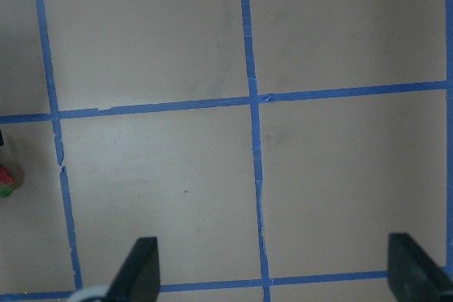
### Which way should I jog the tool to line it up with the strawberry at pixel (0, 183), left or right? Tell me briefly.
Left.

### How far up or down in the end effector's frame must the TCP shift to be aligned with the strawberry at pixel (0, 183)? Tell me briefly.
The gripper should go 0.062 m down.

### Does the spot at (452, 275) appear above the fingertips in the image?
No.

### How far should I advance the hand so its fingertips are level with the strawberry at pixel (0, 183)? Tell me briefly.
0.279 m.

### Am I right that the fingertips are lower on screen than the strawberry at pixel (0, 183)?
Yes.

